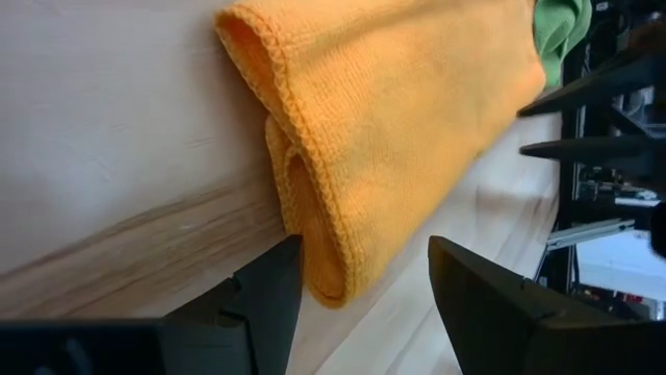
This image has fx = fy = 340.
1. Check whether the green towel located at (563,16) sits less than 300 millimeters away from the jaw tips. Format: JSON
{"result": false}
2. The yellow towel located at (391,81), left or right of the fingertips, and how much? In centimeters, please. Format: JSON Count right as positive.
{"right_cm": 1.1}
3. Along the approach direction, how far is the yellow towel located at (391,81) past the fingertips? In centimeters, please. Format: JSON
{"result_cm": 3.6}
